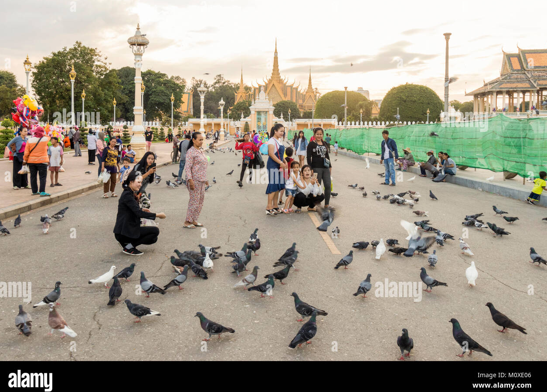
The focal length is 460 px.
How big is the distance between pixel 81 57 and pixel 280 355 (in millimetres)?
66143

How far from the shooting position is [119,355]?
351cm

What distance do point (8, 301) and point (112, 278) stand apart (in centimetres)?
105

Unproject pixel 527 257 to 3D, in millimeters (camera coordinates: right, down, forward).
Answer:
(3623, 874, 6578)

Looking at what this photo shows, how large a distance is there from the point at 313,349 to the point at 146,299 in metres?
2.02

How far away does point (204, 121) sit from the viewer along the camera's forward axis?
79.3 m

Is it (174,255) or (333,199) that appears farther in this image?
(333,199)

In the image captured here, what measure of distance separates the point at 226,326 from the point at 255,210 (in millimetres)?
6251

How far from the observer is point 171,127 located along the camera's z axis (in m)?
67.8

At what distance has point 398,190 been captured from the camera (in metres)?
14.1

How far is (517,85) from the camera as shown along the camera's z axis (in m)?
77.8

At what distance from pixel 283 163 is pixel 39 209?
18.7 ft

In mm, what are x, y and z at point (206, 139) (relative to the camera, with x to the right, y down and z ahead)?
(-8412, -7069, 57517)

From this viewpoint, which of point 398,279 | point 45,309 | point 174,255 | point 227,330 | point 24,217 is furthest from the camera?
point 24,217

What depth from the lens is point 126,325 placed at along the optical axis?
4.13m

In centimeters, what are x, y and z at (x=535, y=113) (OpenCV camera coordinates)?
(3405, -1073, 6003)

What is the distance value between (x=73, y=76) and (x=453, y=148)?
112 feet

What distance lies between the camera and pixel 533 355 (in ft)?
11.8

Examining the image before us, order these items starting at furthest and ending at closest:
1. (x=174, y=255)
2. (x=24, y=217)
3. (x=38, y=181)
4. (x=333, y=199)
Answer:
1. (x=38, y=181)
2. (x=333, y=199)
3. (x=24, y=217)
4. (x=174, y=255)

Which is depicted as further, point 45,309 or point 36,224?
point 36,224

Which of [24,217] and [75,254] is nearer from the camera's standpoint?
[75,254]

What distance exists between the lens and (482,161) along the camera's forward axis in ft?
55.6
